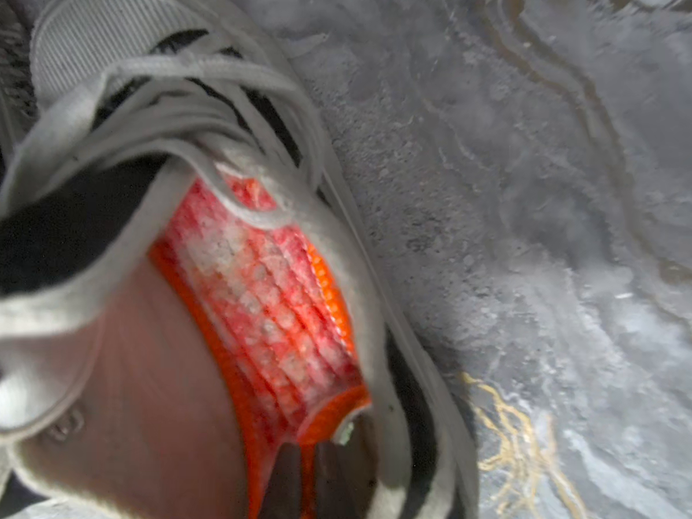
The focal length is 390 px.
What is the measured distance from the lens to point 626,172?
142mm

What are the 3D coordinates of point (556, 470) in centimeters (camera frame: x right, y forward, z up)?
(8.1, 16.4, -7.7)

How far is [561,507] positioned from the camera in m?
0.167

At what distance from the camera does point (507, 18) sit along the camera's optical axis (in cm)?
14.0

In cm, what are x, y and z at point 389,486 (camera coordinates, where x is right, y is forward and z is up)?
(1.0, 10.2, -5.4)

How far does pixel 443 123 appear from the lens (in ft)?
0.491

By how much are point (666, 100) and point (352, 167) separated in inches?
4.17

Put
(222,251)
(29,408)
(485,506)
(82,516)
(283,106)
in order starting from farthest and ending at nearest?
(82,516) → (485,506) → (222,251) → (283,106) → (29,408)

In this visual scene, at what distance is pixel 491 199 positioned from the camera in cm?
15.1

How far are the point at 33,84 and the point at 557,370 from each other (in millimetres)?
249

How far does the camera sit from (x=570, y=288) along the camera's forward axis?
0.497 ft

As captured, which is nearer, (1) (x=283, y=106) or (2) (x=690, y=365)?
(1) (x=283, y=106)

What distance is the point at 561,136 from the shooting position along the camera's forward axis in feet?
0.471

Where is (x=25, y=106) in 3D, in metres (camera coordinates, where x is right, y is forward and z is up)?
(-0.144, 0.158, 0.064)

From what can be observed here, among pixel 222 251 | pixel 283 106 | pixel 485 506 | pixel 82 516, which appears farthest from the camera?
pixel 82 516

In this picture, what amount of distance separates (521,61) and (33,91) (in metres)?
0.202

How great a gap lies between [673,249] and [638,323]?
0.026 m

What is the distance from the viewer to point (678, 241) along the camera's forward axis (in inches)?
5.62

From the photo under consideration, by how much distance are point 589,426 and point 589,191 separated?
3.26 inches

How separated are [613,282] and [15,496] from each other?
0.232m

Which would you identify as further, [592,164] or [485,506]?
[485,506]

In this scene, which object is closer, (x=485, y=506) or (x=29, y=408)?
(x=29, y=408)

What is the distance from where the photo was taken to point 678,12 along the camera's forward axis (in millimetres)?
132
